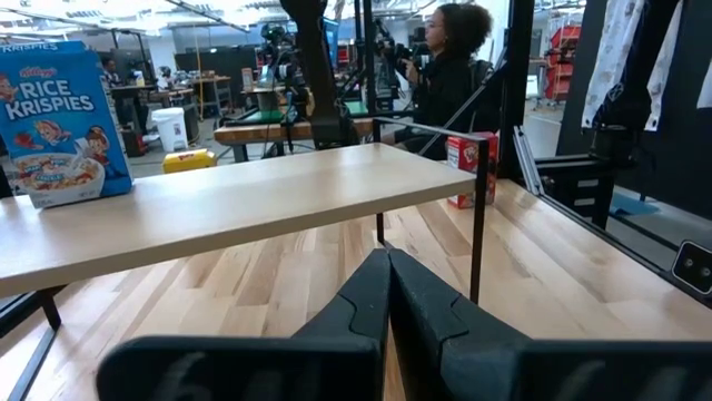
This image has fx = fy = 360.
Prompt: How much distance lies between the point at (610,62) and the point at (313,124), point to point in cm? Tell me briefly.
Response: The distance from the point at (610,62) to the point at (313,124) is 283.3 centimeters.

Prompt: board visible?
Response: Yes.

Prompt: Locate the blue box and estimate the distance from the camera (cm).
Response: (50,123), 29.3 centimeters

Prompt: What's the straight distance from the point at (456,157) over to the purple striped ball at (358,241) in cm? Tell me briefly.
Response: This photo doesn't show any purple striped ball.

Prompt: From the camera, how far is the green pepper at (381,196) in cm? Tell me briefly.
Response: I don't see any green pepper in this image.

